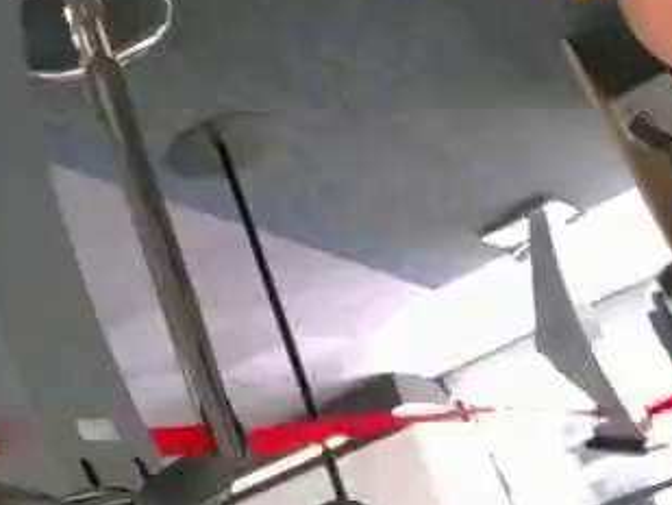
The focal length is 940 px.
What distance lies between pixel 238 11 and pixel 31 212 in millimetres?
792

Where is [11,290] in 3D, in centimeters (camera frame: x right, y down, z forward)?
(-40.1, 4.8, 115.0)

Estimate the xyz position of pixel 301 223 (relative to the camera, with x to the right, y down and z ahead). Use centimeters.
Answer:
(-11.0, -8.5, 290.9)

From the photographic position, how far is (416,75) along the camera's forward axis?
2.375m

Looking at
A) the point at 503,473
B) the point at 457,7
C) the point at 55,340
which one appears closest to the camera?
the point at 55,340

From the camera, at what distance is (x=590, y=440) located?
10.601ft

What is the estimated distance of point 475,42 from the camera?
233.9 cm

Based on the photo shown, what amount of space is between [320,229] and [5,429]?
1979mm

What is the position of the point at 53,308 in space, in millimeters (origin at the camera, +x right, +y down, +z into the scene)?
(-364, 72, 1194)

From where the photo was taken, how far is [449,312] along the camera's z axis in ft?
14.446

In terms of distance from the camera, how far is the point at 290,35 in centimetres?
203.6

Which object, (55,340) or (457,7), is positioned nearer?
(55,340)

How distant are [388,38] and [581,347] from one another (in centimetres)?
156.4

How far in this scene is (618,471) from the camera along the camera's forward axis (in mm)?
5297

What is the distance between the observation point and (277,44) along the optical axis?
2051 mm

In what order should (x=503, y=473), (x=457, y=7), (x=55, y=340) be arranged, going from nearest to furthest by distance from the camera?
(x=55, y=340) < (x=457, y=7) < (x=503, y=473)

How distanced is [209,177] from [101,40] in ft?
2.666

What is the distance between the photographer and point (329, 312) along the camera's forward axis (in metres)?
3.771

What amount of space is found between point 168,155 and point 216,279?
2.737 ft

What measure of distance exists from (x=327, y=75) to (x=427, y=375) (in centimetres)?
345.2

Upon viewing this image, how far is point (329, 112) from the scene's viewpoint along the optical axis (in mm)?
2380

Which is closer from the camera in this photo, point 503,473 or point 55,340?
point 55,340
